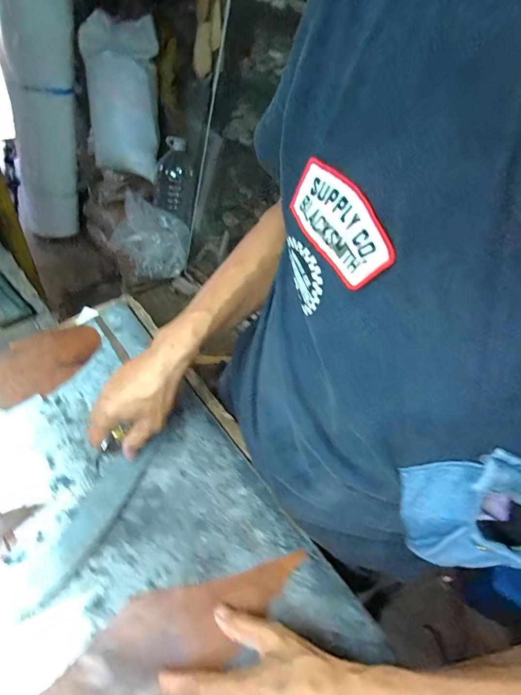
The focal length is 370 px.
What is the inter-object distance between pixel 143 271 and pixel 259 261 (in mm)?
1431

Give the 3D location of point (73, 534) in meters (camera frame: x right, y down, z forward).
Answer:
(-0.192, 0.188, 0.367)

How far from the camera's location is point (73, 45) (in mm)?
1588

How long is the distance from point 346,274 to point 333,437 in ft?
0.46

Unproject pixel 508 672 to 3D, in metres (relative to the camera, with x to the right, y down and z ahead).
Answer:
(0.162, 0.215, 0.279)

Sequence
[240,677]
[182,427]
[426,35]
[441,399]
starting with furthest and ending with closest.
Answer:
[182,427] → [240,677] → [441,399] → [426,35]

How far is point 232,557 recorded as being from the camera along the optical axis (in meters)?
0.39

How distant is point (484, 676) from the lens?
277 millimetres

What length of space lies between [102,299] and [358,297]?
1765 millimetres

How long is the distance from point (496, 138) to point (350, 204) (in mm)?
74

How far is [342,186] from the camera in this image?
0.21 metres

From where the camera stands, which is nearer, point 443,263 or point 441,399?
point 443,263

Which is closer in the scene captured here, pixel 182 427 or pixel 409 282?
pixel 409 282

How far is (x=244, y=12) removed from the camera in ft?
4.00

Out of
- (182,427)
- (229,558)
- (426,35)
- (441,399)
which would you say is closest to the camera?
(426,35)

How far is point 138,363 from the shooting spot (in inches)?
14.97

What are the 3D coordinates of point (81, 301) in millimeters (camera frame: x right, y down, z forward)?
(-882, -228, 1700)

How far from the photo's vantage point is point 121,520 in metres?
0.39

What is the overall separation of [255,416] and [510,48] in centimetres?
33.3

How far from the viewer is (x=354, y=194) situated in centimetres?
21.2

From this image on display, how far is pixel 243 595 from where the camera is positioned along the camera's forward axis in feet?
1.21

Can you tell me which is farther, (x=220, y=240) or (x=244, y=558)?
(x=220, y=240)

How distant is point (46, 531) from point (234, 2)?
1.57 meters
